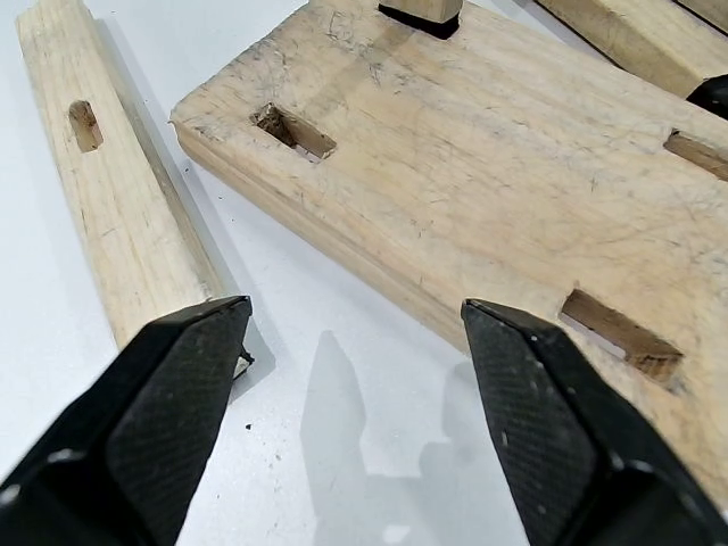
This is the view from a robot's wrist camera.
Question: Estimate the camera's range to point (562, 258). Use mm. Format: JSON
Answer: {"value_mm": 121}

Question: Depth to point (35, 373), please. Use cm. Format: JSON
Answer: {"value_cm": 13.7}

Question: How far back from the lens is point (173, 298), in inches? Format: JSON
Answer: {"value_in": 4.8}

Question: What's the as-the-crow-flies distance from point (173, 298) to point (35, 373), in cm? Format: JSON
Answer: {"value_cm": 7.2}

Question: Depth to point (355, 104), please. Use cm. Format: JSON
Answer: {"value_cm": 14.8}

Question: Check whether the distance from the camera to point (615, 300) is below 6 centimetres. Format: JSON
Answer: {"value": false}

